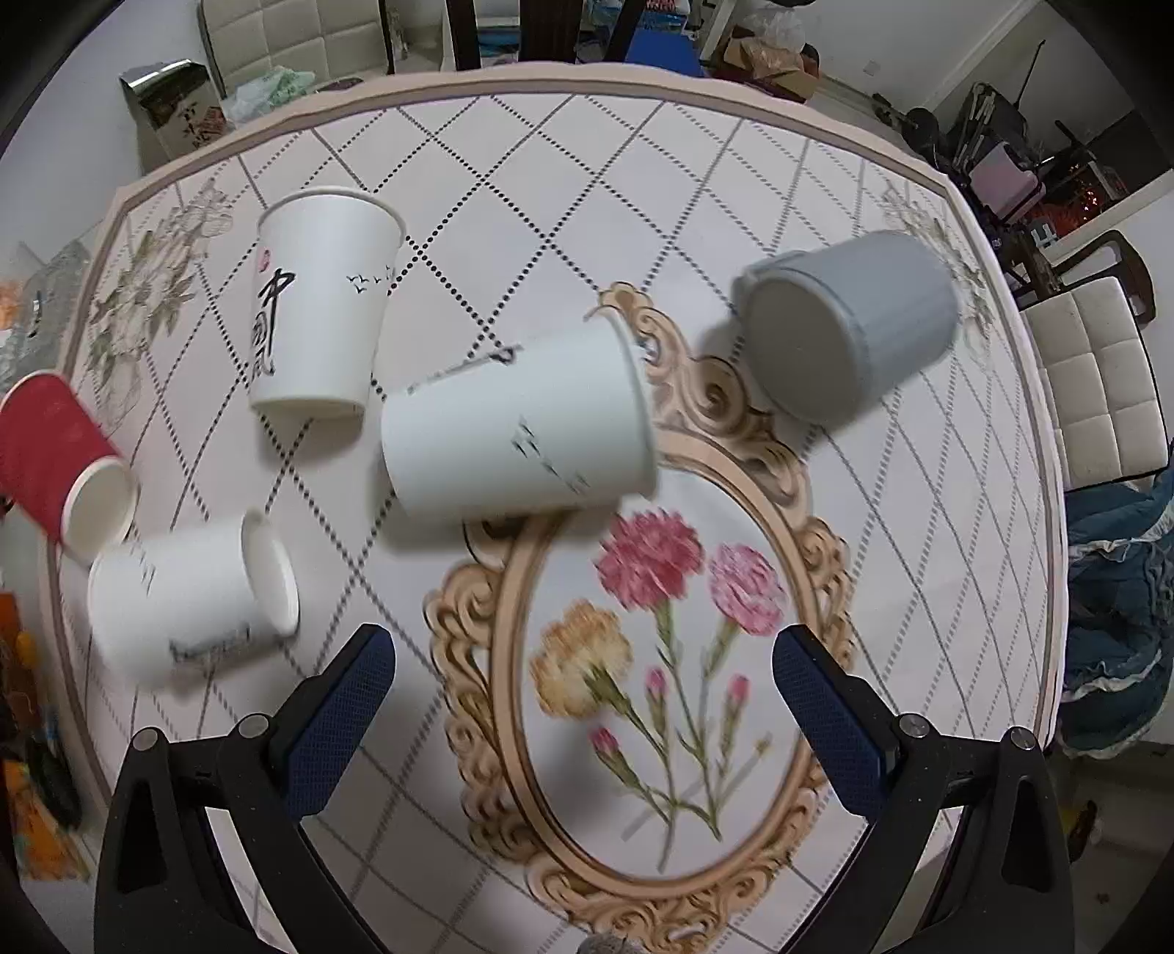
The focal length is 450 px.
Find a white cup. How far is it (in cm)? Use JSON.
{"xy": [544, 425], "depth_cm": 13.8}
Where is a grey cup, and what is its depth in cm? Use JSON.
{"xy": [841, 323], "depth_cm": 14.8}
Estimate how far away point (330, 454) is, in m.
0.187
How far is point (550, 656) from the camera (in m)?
0.191
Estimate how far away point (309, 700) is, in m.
0.073
